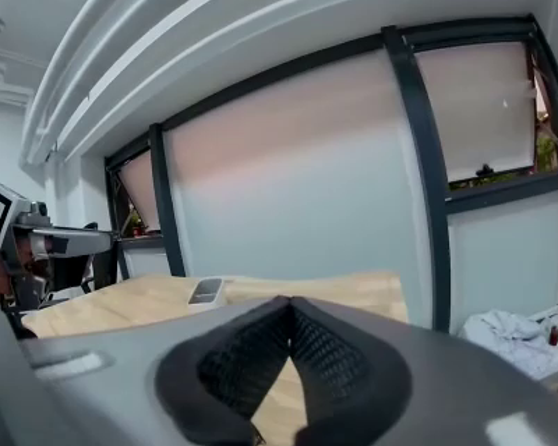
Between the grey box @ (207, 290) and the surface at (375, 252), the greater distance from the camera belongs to the surface at (375, 252).
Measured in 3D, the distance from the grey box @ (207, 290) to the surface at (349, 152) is 88.2 cm.
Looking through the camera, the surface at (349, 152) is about 97.7 cm away.
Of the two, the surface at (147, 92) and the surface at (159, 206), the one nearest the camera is the surface at (147, 92).
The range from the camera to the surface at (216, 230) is 139.7 cm.
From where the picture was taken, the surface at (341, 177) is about 102.0 cm away.
